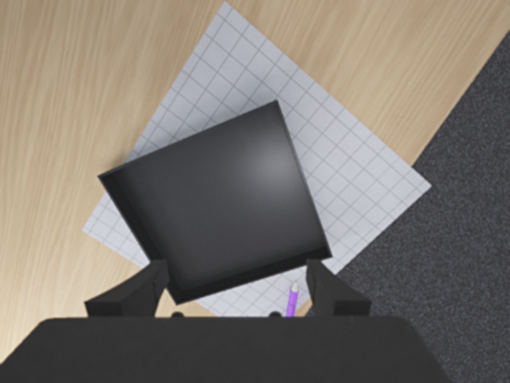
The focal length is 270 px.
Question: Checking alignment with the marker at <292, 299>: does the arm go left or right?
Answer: Easy: right.

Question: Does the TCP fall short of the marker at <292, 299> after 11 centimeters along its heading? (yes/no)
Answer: Yes.

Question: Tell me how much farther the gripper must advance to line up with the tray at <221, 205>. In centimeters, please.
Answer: 22.3 centimeters along the approach axis.

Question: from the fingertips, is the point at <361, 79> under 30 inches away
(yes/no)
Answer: Yes.

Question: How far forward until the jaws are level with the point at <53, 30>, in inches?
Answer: 9.4 inches along the approach axis.

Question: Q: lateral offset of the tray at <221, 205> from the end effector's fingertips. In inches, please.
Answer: 1.5 inches left to line up with the tray at <221, 205>.

